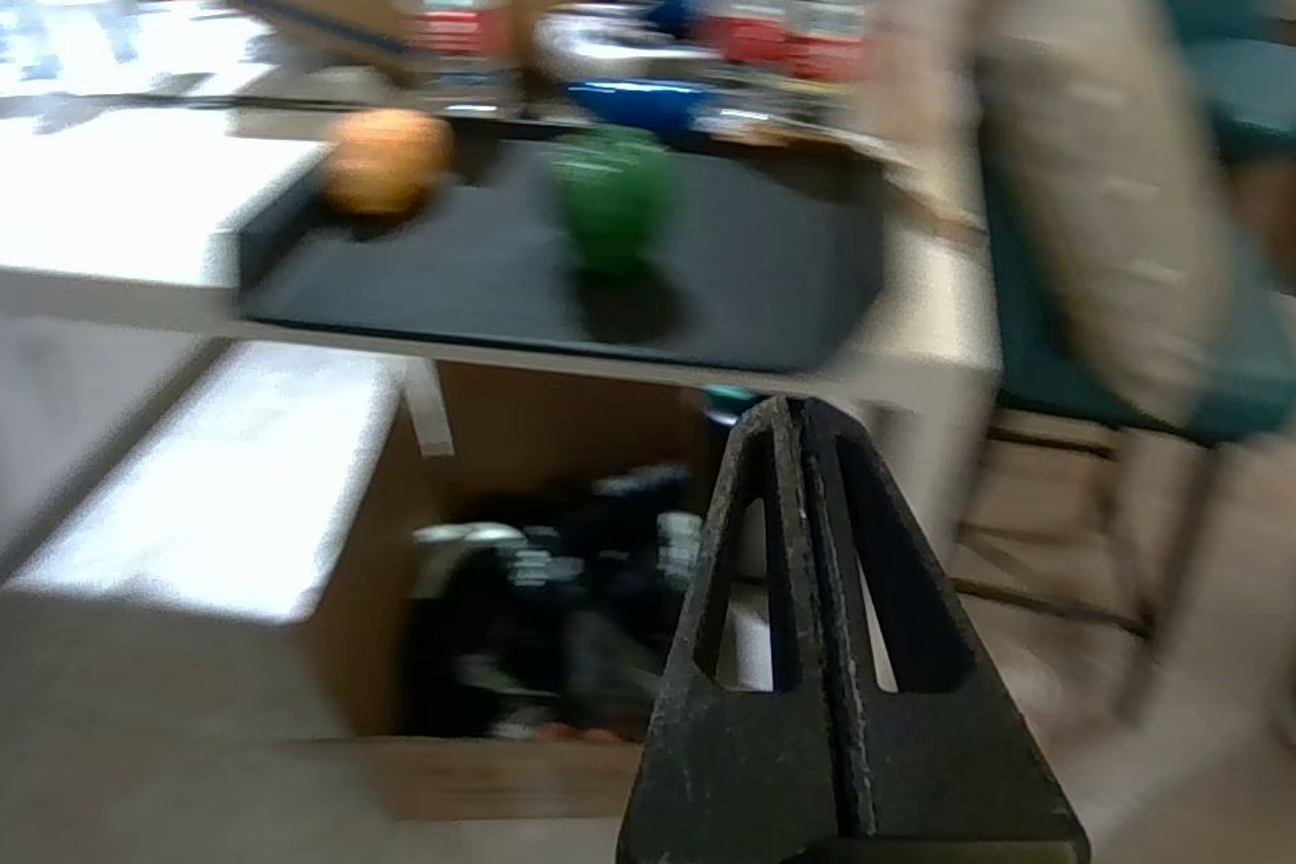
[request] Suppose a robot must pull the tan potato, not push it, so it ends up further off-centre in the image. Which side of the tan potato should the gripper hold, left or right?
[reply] Left.
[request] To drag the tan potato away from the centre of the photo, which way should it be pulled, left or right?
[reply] Left.
